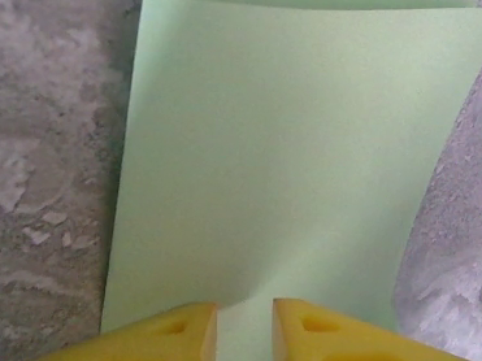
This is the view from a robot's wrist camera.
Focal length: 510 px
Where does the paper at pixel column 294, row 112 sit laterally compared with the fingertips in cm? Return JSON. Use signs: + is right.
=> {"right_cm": 0.9}
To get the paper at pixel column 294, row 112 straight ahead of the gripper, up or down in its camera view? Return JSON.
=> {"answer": "up"}
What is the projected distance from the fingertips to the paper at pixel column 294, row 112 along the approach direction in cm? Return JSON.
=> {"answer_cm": 1.2}
